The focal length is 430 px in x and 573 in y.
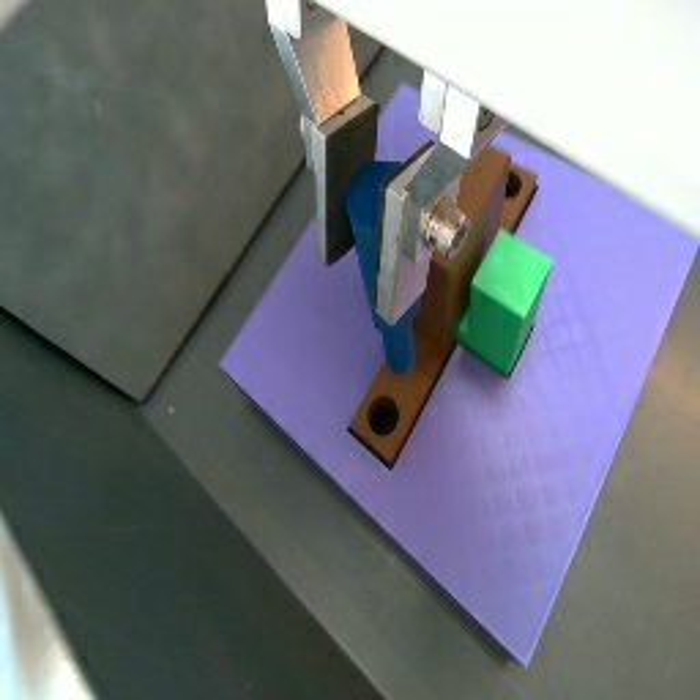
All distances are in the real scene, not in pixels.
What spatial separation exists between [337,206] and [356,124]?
21 mm

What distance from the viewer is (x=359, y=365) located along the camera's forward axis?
0.28 meters

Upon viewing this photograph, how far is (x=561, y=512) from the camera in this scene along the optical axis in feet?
0.75

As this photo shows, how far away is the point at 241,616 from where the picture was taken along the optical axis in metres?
0.24

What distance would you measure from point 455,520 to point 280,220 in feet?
0.87

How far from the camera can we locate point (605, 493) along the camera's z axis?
0.28 meters

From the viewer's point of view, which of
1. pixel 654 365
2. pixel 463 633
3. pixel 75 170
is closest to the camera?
pixel 463 633

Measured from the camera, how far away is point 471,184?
0.697ft

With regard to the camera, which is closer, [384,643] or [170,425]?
[384,643]

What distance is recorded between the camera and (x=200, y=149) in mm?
372

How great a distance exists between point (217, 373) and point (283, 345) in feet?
0.31

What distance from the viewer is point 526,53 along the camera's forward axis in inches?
2.58

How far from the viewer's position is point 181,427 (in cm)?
35.5

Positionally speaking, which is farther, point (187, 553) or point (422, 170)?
point (187, 553)

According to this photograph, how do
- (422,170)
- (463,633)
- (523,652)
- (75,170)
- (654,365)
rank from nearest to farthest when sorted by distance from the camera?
(422,170) → (523,652) → (463,633) → (654,365) → (75,170)

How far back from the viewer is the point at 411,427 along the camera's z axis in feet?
0.86

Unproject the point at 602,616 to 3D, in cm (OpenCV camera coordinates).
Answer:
(15.7, 11.9, 25.5)

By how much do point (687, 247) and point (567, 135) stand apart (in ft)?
0.88

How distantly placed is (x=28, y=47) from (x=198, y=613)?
32.5cm

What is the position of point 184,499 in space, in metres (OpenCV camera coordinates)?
(-0.112, 0.078, 0.304)

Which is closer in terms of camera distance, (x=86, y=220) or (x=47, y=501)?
(x=47, y=501)

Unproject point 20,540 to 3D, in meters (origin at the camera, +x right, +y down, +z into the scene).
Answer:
(-0.142, 0.062, 0.188)

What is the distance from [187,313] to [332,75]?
0.928ft
